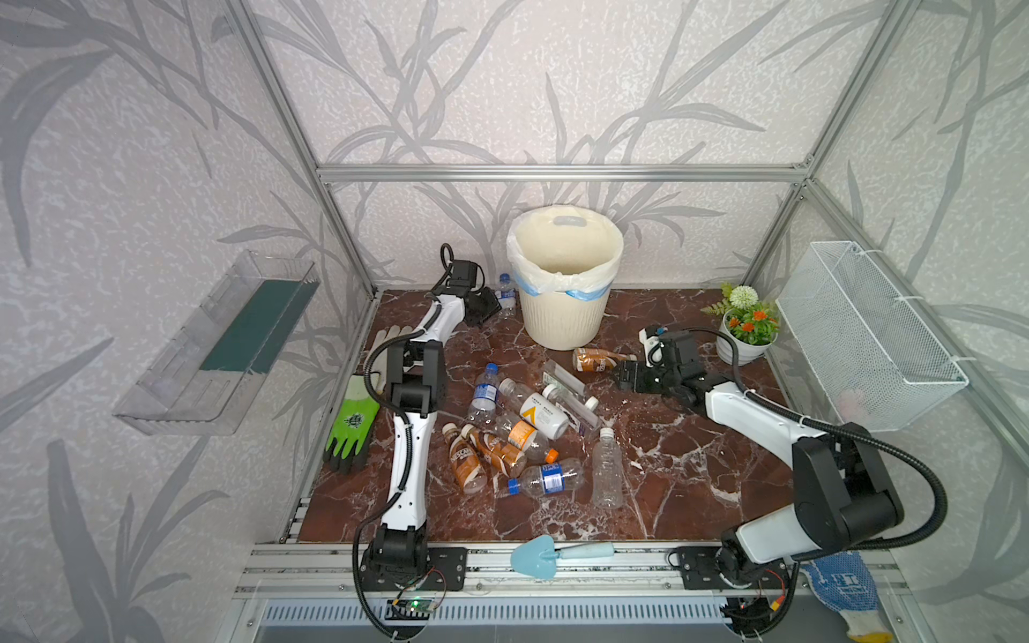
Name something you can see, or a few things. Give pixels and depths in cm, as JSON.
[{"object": "brown coffee drink bottle", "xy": [584, 359], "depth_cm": 100.2}, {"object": "brown bottle white cap", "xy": [465, 460], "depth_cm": 83.9}, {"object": "translucent white bin liner", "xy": [554, 247], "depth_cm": 105.2}, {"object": "empty clear bottle white cap", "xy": [608, 448], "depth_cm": 85.1}, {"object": "white ribbed trash bin", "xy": [564, 271], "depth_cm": 85.7}]
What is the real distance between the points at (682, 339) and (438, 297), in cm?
49.6
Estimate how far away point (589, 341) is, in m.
1.111
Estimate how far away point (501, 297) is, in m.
1.163
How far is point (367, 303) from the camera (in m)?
1.274
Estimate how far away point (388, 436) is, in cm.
92.6
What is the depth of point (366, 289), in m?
1.242
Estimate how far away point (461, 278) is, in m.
0.933
